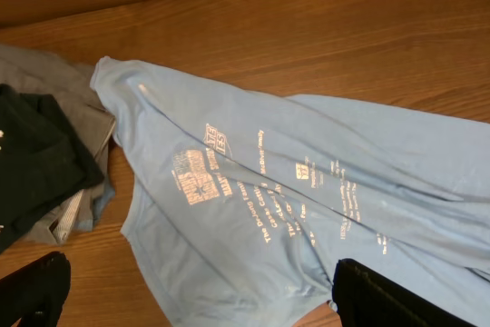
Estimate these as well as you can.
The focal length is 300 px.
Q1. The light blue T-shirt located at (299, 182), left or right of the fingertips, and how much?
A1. right by 5.9 in

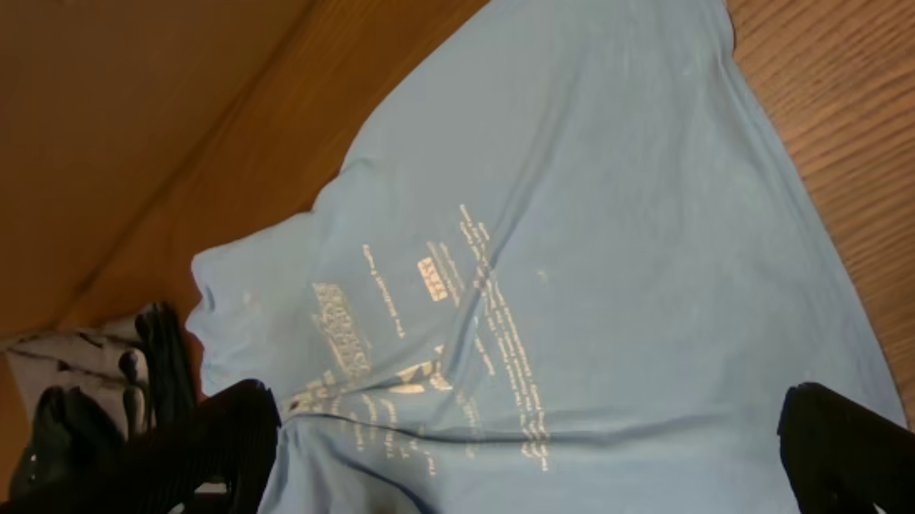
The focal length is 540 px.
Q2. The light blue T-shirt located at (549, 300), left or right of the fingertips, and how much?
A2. right by 0.6 in

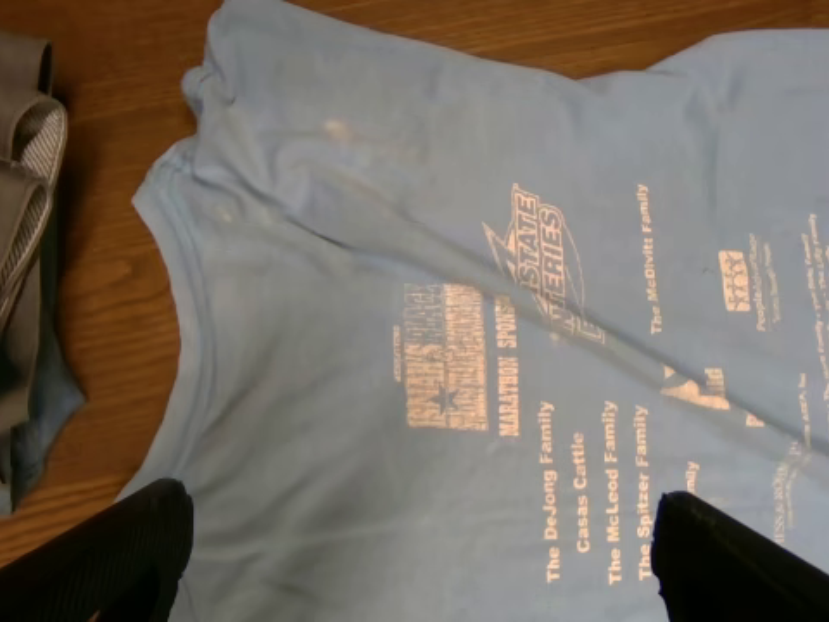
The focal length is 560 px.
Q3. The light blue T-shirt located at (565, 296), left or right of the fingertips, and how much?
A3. right by 3.5 in

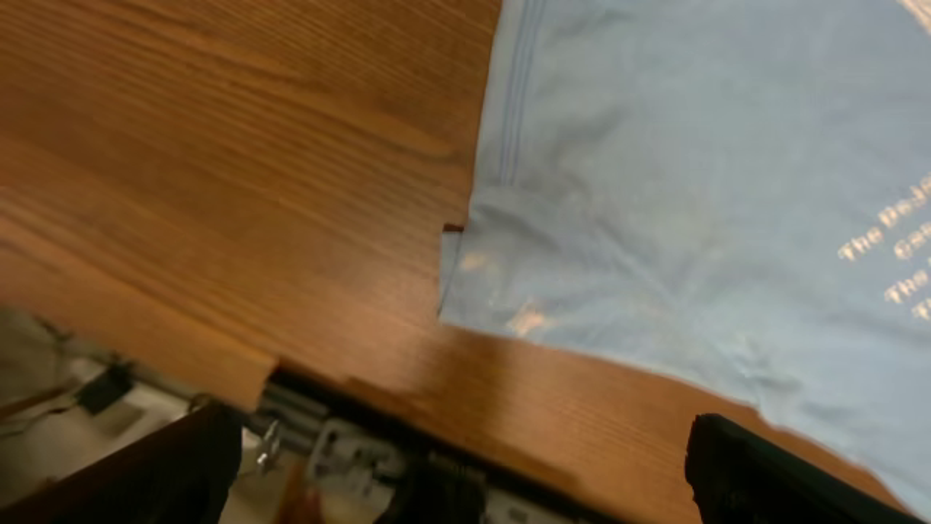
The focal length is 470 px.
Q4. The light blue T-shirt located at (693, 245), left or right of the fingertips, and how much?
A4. right by 5.2 in

